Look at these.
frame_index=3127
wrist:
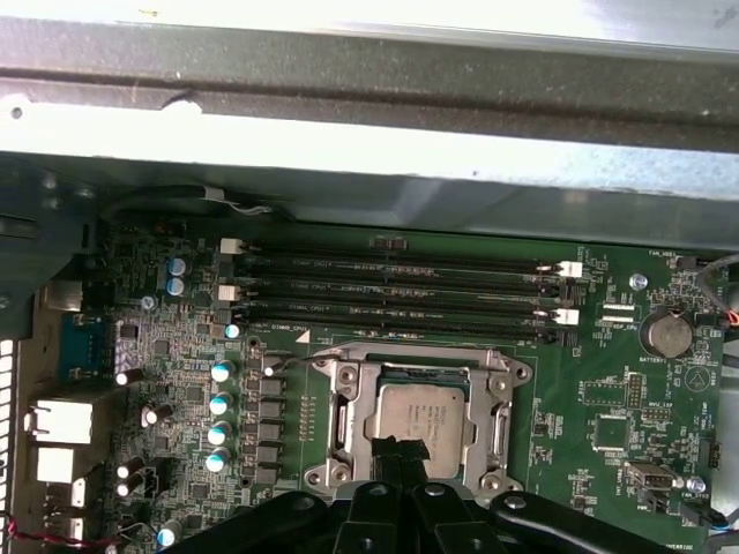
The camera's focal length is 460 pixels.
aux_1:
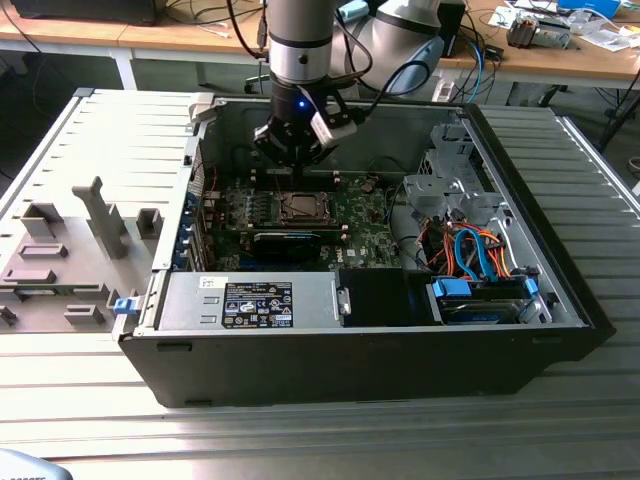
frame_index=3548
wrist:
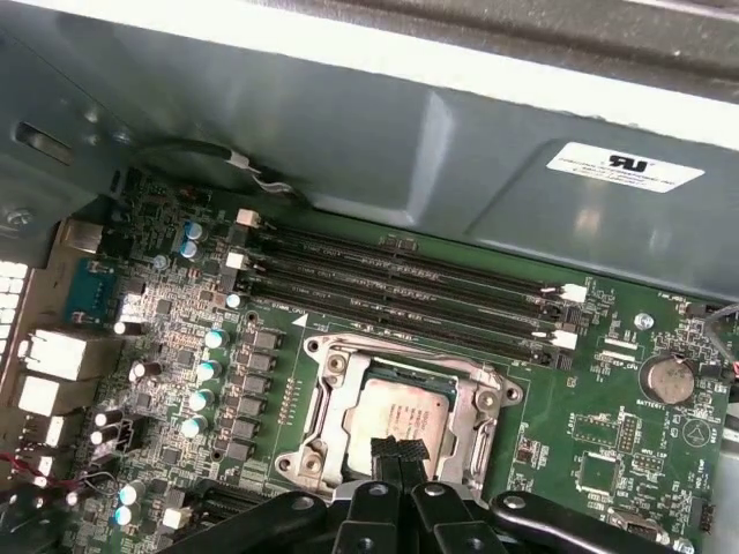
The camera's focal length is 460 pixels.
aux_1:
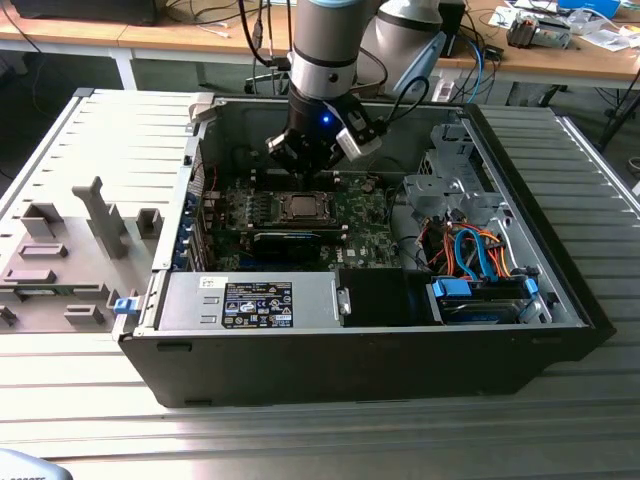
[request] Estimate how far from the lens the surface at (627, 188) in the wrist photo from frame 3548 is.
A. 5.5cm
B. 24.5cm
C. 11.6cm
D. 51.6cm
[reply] C. 11.6cm
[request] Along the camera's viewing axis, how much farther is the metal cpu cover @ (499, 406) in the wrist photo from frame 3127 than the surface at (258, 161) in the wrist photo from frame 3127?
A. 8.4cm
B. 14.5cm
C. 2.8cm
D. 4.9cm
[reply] B. 14.5cm
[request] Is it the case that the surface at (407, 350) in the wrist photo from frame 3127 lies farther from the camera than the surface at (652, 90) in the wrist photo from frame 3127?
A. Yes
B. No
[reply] A. Yes
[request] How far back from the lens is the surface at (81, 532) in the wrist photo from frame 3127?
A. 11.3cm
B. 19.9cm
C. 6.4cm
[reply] B. 19.9cm
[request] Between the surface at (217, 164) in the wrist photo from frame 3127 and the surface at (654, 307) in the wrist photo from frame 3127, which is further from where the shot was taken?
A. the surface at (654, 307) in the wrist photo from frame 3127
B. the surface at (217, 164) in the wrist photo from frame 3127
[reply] A. the surface at (654, 307) in the wrist photo from frame 3127
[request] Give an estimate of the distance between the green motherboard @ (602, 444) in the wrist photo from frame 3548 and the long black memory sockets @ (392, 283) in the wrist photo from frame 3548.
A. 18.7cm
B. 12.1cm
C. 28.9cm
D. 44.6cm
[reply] B. 12.1cm
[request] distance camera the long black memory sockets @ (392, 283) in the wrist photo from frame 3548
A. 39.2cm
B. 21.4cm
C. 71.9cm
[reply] B. 21.4cm
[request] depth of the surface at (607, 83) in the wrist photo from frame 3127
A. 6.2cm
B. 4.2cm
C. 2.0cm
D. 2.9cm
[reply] A. 6.2cm
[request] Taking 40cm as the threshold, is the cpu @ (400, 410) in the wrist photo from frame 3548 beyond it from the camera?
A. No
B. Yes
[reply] A. No
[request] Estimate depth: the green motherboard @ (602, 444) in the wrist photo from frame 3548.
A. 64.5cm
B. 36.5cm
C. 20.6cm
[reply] C. 20.6cm
